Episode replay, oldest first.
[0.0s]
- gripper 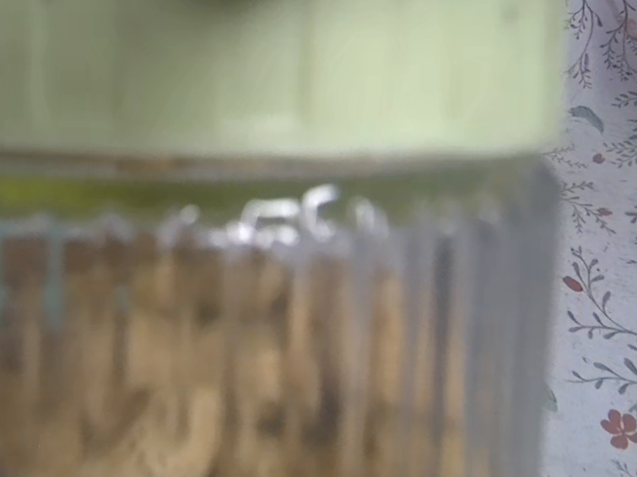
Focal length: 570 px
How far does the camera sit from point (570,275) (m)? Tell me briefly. Looking through the camera, point (570,275) is about 0.429 m away.
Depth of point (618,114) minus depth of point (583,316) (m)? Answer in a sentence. In this image, point (618,114) is behind point (583,316) by roughly 0.083 m.
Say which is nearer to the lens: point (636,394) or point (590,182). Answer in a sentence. Looking at point (636,394) and point (590,182), the camera sits closer to point (636,394).
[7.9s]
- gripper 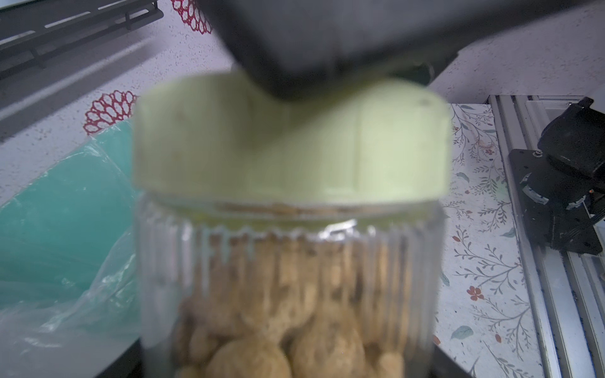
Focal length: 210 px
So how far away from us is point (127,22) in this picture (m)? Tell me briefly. The range from the camera to point (127,22) is 0.389 m.
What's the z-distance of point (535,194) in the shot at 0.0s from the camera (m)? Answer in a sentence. The distance between the lens and point (535,194) in the shot at 0.0s is 0.433 m.
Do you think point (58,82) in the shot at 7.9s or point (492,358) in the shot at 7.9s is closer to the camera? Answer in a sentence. The nearer to the camera, of point (58,82) in the shot at 7.9s and point (492,358) in the shot at 7.9s, is point (492,358) in the shot at 7.9s.
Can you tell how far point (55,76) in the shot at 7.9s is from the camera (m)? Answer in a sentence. Point (55,76) in the shot at 7.9s appears at a camera distance of 0.377 m.
